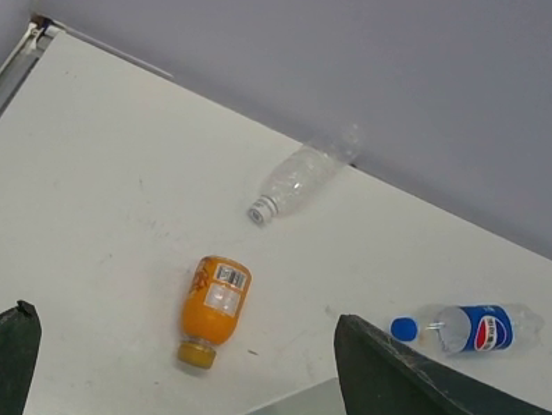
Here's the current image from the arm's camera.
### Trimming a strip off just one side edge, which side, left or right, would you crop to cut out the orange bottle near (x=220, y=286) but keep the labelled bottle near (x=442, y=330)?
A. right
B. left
B.

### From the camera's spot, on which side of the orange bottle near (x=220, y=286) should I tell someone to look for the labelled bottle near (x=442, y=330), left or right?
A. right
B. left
A.

